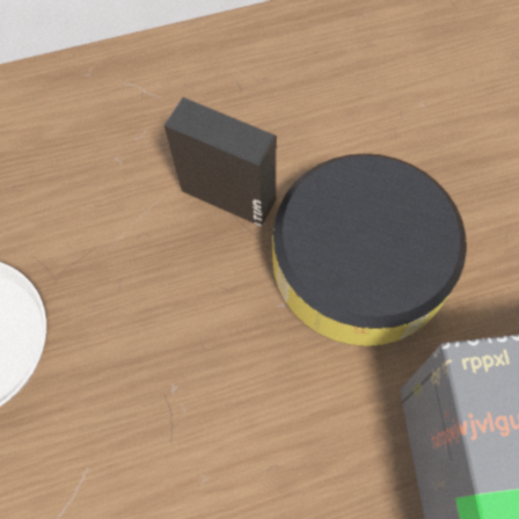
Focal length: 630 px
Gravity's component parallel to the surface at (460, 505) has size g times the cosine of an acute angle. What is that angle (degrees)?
0

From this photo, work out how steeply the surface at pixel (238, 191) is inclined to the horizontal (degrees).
90

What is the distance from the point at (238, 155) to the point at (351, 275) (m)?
0.069

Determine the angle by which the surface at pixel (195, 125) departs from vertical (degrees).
90

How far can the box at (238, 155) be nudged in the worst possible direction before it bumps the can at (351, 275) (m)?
0.009

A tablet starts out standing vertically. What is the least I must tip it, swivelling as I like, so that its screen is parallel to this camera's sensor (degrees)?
67

